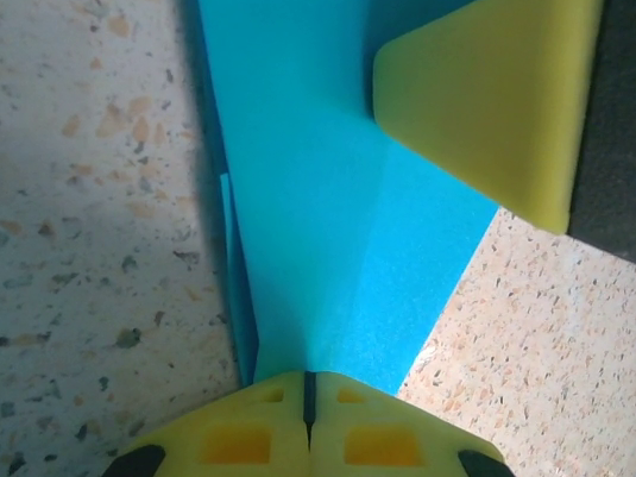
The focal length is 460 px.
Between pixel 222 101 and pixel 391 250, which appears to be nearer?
pixel 222 101

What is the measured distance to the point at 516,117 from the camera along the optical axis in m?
0.062

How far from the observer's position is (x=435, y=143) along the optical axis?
74 millimetres

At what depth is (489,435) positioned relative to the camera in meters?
0.149

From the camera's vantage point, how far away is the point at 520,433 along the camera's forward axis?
16.2 centimetres

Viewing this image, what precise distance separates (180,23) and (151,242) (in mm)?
32

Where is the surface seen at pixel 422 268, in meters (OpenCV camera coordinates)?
(0.024, 0.007, 0.108)

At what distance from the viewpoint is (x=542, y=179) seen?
61 millimetres

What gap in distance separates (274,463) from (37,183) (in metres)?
0.048

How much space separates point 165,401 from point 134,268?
0.025m

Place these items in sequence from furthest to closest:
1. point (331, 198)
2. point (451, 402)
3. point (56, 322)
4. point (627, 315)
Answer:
point (627, 315)
point (451, 402)
point (331, 198)
point (56, 322)

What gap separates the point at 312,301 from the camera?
0.090 meters

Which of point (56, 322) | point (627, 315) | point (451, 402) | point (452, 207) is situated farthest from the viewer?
point (627, 315)

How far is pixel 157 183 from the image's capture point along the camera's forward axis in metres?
0.068

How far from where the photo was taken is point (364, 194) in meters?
0.091

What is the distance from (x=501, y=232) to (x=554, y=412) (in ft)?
0.300

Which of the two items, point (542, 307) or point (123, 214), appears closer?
point (123, 214)

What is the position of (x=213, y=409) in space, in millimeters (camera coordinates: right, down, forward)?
(-17, 27, 73)

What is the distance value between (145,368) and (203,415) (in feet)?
0.041

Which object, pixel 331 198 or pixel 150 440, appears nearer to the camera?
pixel 150 440

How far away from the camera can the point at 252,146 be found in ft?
0.244

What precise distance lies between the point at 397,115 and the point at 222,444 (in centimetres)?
6.0

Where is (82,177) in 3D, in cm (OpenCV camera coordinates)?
(-3.2, -0.8, 6.2)
